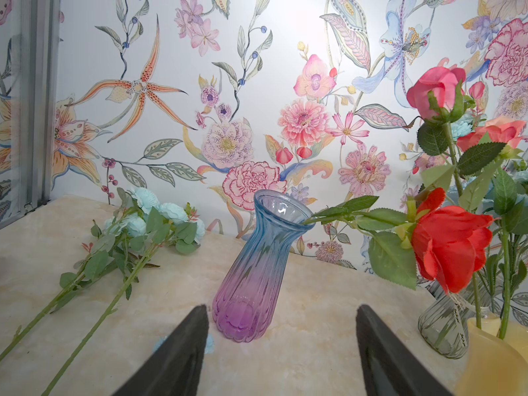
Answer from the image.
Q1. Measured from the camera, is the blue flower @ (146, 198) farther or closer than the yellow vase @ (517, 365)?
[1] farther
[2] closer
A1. 1

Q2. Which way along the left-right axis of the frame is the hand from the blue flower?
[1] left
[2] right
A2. 2

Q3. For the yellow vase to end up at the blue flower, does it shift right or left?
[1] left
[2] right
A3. 1

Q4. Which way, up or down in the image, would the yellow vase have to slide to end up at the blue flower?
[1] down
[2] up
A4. 2

